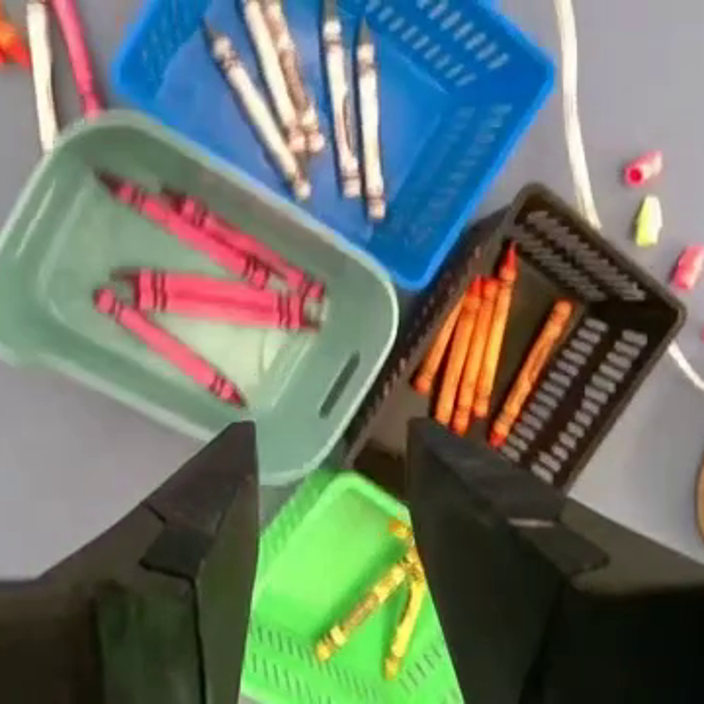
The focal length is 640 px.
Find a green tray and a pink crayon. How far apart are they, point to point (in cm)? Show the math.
Green tray: pixel (73, 235), depth ≈ 28.9 cm
Pink crayon: pixel (169, 349), depth ≈ 30.2 cm
Gap across the image ≈ 6.6 cm
Depth gap = 30.2 − 28.9 = 1.3 cm
Straight-line distance = √(gap across the image² + depth gap²) = √(6.6² + 1.3²) = 6.7 cm
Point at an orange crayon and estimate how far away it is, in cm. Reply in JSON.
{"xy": [556, 323], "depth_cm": 34.4}
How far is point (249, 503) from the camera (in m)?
0.088
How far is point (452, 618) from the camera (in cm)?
8.6
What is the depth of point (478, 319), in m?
0.332
